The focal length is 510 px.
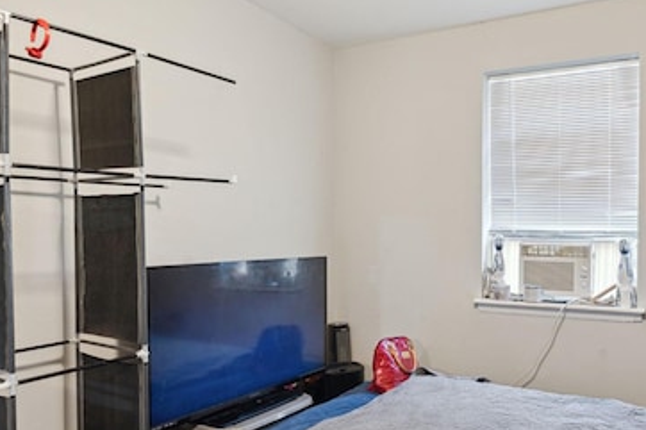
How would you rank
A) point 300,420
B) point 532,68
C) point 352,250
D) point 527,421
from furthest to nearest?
point 352,250 → point 532,68 → point 300,420 → point 527,421

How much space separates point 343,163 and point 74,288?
1.87m

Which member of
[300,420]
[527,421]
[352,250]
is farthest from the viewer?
[352,250]

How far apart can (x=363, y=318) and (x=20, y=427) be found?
1.94 meters

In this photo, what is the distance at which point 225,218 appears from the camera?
2766 millimetres

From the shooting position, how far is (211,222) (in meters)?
2.69

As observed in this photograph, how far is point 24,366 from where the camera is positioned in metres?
2.01

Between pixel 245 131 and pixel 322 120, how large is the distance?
0.72m

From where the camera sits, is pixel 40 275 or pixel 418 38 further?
pixel 418 38

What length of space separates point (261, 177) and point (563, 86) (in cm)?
180

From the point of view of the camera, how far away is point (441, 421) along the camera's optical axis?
1910 millimetres

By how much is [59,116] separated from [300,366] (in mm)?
1588

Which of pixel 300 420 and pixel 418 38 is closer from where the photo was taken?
pixel 300 420

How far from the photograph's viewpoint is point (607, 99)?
2.59m

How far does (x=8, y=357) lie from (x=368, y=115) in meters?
2.45

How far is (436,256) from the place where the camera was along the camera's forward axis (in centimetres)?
310

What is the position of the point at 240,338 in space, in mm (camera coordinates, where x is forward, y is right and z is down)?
(2428, -365, 571)

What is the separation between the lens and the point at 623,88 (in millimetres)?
2534

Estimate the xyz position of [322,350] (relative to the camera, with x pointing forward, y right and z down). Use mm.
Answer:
(2903, 11, 772)

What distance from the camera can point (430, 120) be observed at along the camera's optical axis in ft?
10.3

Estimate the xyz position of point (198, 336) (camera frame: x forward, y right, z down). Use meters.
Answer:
(2.25, -0.50, 0.52)

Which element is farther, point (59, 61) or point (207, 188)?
point (207, 188)

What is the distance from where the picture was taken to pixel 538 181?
9.31ft
